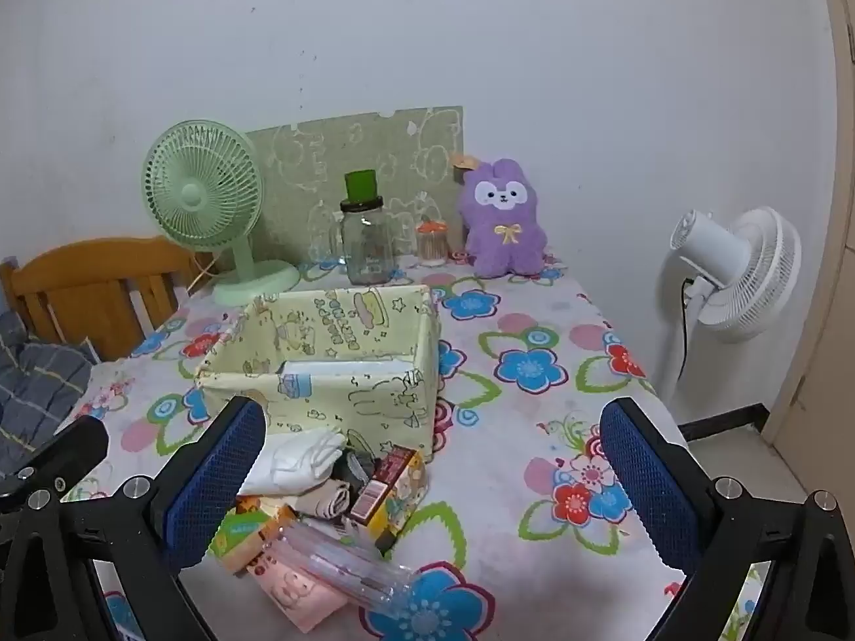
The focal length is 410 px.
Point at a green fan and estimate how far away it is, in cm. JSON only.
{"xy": [200, 181], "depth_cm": 50.5}
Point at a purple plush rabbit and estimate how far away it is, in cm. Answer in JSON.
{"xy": [498, 201], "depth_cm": 65.2}
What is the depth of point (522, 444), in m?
0.326
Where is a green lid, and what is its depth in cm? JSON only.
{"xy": [360, 184], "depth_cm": 61.5}
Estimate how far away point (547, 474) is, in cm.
29.0
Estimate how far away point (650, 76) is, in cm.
64.4
